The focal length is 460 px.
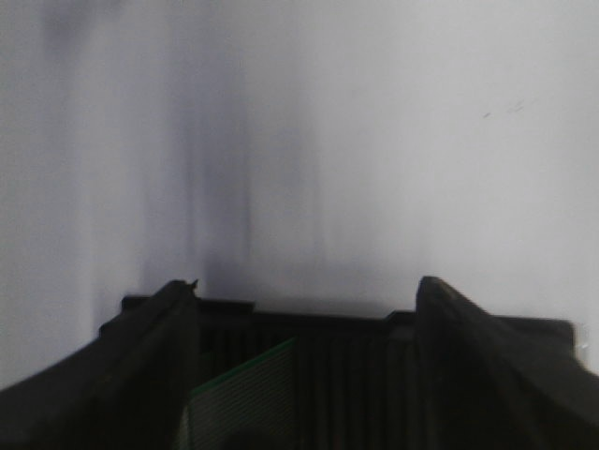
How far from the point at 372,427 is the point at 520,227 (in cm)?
13.6

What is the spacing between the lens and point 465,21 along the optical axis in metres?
0.267

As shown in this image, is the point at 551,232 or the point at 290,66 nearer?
the point at 551,232

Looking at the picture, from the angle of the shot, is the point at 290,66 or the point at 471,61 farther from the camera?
the point at 290,66

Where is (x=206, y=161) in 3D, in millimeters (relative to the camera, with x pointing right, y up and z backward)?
(-62, 28, -303)

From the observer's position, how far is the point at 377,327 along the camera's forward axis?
0.842ft

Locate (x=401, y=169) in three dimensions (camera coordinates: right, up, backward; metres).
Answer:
(0.060, 0.021, -0.274)

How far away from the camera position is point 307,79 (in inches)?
11.35

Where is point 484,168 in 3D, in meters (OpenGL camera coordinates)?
(0.105, 0.020, -0.264)

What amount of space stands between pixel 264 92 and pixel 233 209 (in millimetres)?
78

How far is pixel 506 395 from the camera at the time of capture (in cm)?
7.7

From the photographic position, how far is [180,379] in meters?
0.102

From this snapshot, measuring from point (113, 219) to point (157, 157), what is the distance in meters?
0.054

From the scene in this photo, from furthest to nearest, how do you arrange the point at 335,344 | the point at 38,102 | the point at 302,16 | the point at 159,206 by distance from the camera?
the point at 38,102 > the point at 159,206 > the point at 302,16 > the point at 335,344

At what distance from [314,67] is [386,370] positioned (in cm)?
18.2

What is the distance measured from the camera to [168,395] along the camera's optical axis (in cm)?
9.6

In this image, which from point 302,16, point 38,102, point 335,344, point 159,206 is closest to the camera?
point 335,344

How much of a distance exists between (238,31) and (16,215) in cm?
20.9

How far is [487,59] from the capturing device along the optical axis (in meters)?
0.264

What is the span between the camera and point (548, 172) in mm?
256

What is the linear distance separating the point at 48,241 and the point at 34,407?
0.302 m

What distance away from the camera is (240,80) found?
299 millimetres
